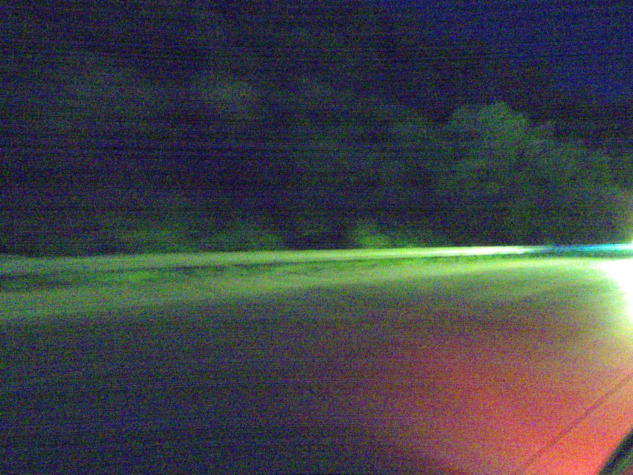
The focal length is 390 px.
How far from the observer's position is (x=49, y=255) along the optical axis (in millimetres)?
11828

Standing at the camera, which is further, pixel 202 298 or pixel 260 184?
pixel 260 184

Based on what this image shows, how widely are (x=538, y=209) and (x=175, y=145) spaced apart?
29.3m

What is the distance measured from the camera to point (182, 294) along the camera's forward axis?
9.12 m

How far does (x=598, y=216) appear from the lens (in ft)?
148

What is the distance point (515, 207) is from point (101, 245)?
26968mm

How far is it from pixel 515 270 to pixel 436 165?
11653 millimetres

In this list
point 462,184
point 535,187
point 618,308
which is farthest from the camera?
point 535,187

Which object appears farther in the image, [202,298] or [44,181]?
[44,181]

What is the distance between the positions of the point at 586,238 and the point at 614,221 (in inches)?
347

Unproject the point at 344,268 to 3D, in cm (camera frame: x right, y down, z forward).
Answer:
(121, 127, 1686)

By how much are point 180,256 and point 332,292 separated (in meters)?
5.45

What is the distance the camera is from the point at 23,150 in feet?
40.3

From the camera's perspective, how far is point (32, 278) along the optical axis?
11.3 metres

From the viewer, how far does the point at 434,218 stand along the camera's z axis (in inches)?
969

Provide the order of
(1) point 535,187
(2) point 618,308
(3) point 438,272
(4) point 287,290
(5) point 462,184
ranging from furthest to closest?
(1) point 535,187 → (5) point 462,184 → (3) point 438,272 → (4) point 287,290 → (2) point 618,308

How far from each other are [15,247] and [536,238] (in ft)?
110

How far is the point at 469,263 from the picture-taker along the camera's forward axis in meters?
19.4

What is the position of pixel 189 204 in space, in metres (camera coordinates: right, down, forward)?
(-4.84, -1.23, 15.19)

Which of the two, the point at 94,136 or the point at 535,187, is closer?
the point at 94,136

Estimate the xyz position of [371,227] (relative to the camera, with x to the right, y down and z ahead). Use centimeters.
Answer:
(293, -49, 2069)

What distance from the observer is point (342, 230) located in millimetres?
19950

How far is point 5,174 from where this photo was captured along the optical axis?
12390 mm
